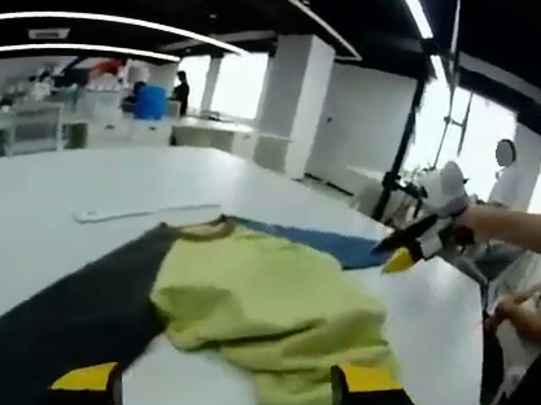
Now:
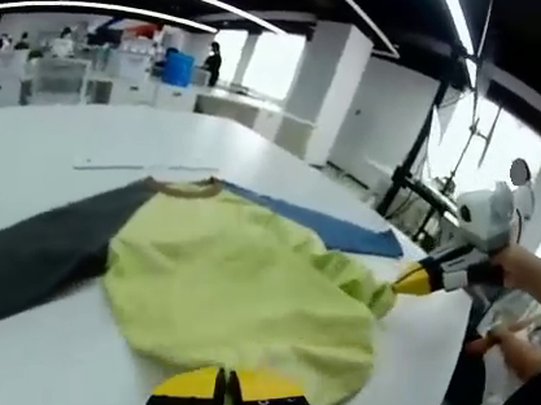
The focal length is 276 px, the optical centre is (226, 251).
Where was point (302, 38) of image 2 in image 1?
[265, 55]
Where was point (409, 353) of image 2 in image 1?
[443, 353]
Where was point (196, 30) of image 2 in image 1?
[160, 61]
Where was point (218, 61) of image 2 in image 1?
[186, 90]
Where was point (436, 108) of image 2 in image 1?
[417, 108]
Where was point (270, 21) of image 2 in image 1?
[232, 43]
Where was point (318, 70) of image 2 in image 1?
[286, 85]
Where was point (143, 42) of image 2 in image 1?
[108, 79]
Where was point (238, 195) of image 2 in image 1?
[252, 229]
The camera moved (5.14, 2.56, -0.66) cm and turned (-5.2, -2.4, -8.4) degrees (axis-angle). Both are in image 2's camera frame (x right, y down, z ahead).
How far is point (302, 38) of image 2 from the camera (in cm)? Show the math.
In image 1: (265, 55)
Lens distortion: too large to triangulate
Depth ≈ 402.1 cm
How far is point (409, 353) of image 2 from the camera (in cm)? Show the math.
In image 1: (443, 353)
Lens distortion: too large to triangulate
Depth ≈ 27.5 cm
